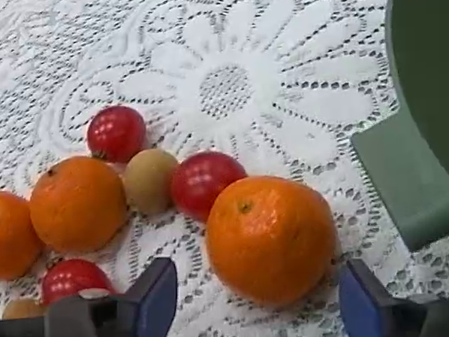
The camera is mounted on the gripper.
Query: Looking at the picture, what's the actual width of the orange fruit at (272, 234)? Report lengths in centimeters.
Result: 4.5
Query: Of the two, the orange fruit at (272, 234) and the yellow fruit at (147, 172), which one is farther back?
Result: yellow fruit
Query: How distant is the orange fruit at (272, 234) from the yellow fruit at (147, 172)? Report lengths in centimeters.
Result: 8.2
